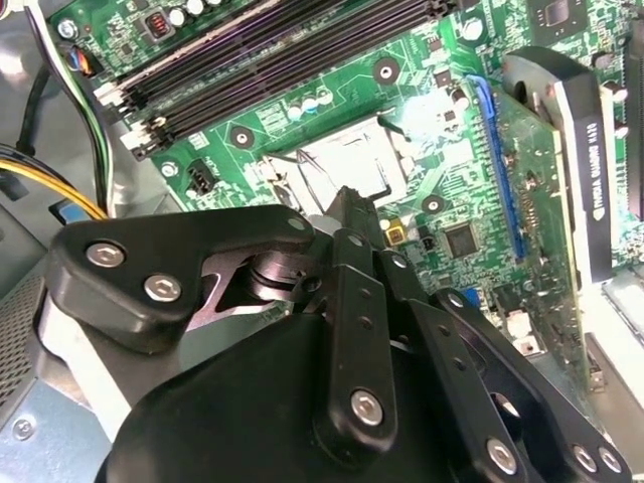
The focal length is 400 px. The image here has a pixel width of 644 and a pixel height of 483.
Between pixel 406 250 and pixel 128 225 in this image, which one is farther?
pixel 406 250

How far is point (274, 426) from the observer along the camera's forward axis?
62 millimetres

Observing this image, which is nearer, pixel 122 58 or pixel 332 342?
pixel 332 342

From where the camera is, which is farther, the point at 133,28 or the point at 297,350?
the point at 133,28

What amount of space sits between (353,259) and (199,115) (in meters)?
0.121

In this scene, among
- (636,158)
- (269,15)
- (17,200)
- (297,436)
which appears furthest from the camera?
(17,200)

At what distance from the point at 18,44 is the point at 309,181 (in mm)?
152

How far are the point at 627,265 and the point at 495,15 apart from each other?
172mm

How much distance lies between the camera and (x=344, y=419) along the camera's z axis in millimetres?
60

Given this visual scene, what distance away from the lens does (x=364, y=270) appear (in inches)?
4.29

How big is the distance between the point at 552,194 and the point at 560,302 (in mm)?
68

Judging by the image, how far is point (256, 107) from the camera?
0.625 ft

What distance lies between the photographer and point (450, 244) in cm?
23.0

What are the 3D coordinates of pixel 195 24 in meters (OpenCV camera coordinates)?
(-0.054, -0.092, 0.169)

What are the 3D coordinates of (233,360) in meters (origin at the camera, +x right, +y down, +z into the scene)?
(-0.015, 0.021, 0.070)

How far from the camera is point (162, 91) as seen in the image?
0.181m

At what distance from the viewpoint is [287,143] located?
0.655ft

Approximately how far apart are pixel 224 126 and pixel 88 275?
0.468ft

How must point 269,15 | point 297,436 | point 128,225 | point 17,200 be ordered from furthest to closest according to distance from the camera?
point 17,200, point 269,15, point 128,225, point 297,436

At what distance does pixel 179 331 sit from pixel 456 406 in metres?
0.053

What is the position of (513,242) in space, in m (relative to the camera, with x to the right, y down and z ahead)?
(0.107, 0.002, 0.220)

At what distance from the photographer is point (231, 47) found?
0.169m

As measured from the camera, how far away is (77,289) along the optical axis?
68mm
